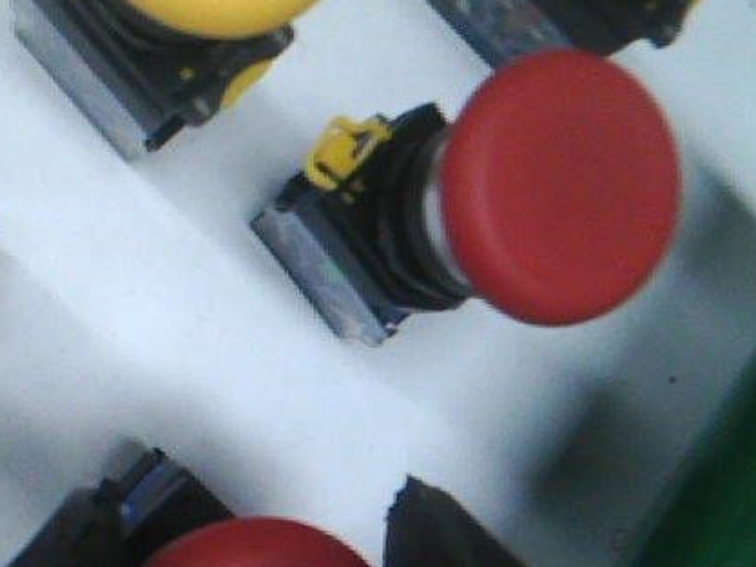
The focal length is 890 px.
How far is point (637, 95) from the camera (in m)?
0.13
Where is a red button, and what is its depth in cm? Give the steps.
Position in the image: (559, 167)
Opposite edges: (536, 56), (584, 319)
Size in pixels = sqrt((584 - 536)**2 + (319 - 56)**2) = 267 px
True size ~ 3.7 cm
Distance = focal length * true size / size in pixels = 890 * 3.7 / 267 = 12.3 cm
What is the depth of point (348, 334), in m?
0.19
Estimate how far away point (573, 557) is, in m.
0.21
